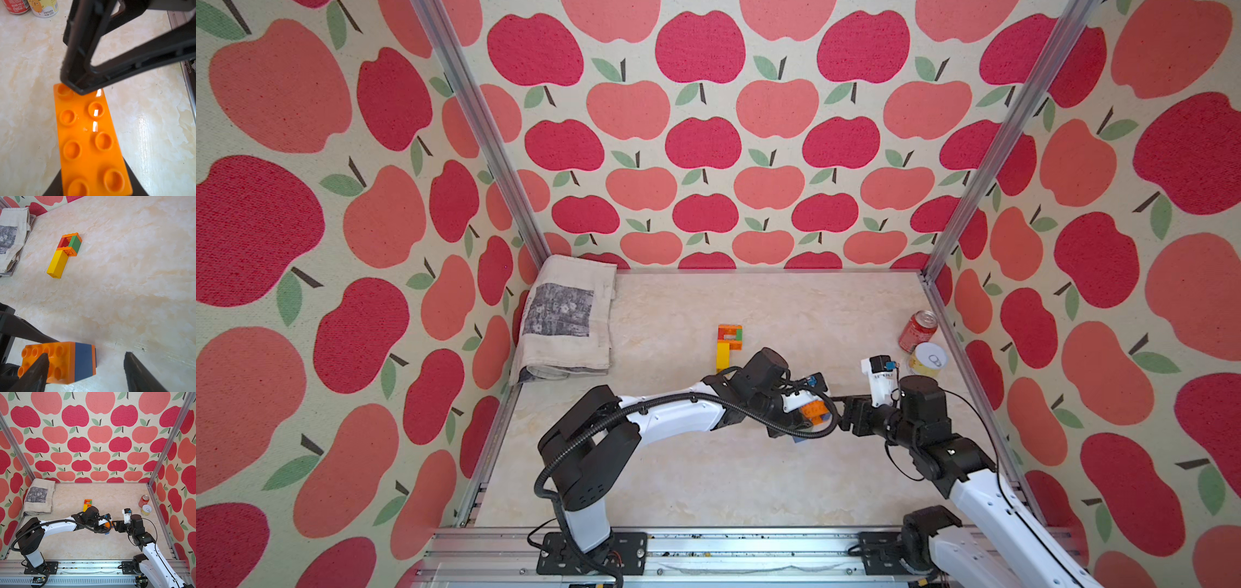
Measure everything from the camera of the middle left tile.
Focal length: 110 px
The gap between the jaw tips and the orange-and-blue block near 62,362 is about 3.7 cm.
